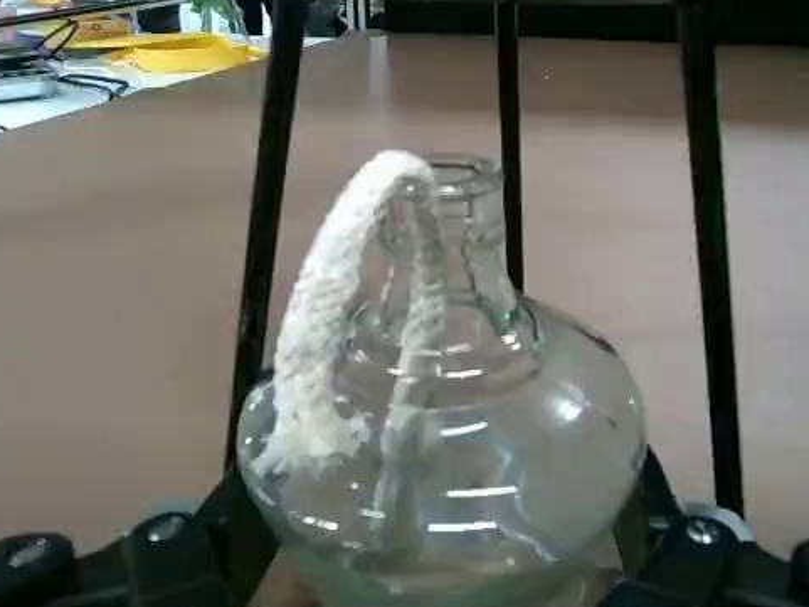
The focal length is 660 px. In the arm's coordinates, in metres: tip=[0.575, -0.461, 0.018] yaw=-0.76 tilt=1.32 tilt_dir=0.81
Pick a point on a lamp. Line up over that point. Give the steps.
Lamp: at (453, 448)
Going straight down, the gripper lands at: (456, 449)
Offset right in the picture ≈ 0.003 m
Offset up in the picture ≈ -0.032 m
Picture right, in the arm's axes = (cos(yaw), sin(yaw)) = (cos(-0.76), sin(-0.76)) = (0.725, -0.689)
Picture up, in the arm's axes = (-sin(yaw), cos(yaw)) = (0.689, 0.725)
Move = offset right * picture right + offset up * picture up = 0.003 * (0.725, -0.689) + (-0.032) * (0.689, 0.725) = (-0.020, -0.025) m
Goal = tip + move = (0.575, -0.461) + (-0.020, -0.025) = (0.555, -0.486) m
Distance to move = sqrt((-0.020)^2 + (-0.025)^2) = 0.032 m
Lined up before the move (within 0.02 m)? 0.032 >= 0.02, so no
